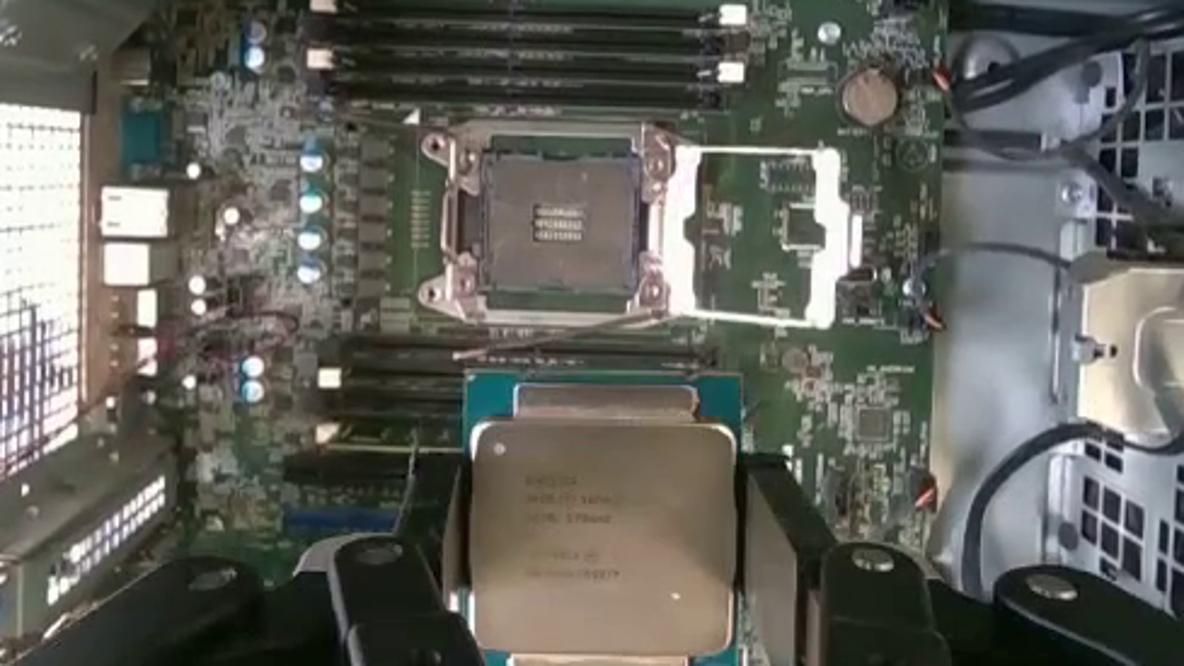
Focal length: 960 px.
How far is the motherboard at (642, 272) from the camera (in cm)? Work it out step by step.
Actual size ≈ 27.5 cm
Edge pixels: (177, 272), (909, 272)
Apparent size = 909 - 177 = 732 px
Distance = focal length * actual size / apparent size = 960 * 27.5 / 732 = 36.1 cm
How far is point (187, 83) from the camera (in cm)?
35.9
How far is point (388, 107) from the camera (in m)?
0.36
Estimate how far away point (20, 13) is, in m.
0.24
